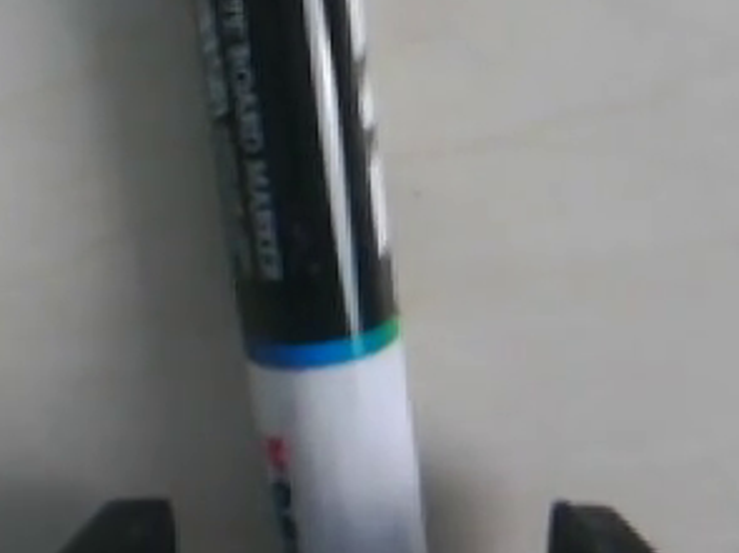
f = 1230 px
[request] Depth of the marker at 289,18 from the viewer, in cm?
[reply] ~10.4 cm
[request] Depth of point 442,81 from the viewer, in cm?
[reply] ~11.8 cm
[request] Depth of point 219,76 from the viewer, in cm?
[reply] ~10.7 cm
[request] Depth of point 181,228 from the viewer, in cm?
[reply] ~12.2 cm
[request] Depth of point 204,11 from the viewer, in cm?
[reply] ~10.6 cm
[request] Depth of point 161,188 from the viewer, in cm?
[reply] ~12.1 cm
